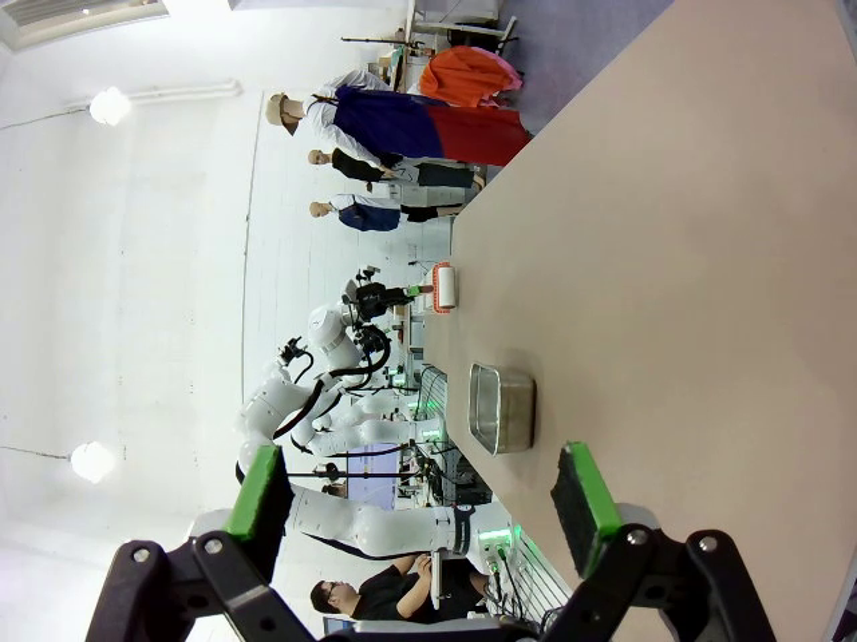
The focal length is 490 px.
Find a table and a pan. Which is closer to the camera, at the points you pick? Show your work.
Table: pixel (696, 268), depth ~ 33.6 cm
Pan: pixel (502, 408), depth ~ 64.2 cm
Depths: 33.6 < 64.2
Answer: table
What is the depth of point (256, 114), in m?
4.450
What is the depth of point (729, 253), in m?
0.298
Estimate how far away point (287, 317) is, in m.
4.504
